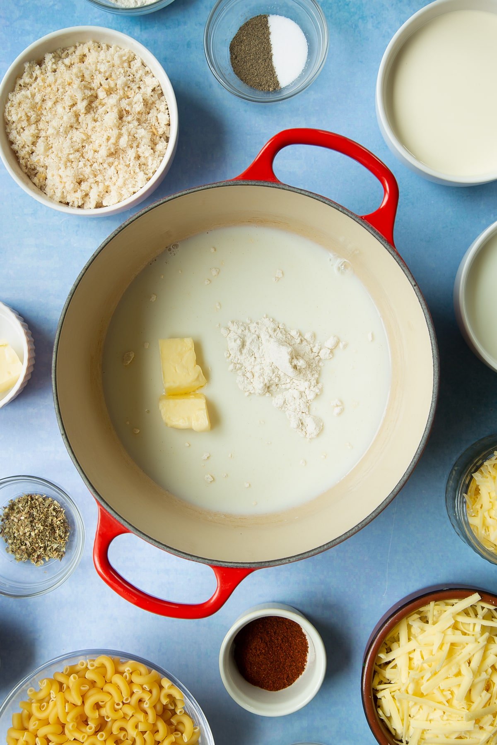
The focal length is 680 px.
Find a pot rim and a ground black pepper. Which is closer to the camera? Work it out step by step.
Pot rim: at (415, 456), depth ≈ 40.7 cm
Ground black pepper: at (254, 54), depth ≈ 46.9 cm
Compare the depths: 40.7 < 46.9
Answer: pot rim
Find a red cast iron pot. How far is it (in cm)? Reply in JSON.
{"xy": [187, 520], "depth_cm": 45.2}
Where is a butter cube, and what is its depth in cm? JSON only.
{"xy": [179, 366], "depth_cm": 45.0}
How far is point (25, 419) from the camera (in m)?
0.484
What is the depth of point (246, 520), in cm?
46.3
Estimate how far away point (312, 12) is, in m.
0.470
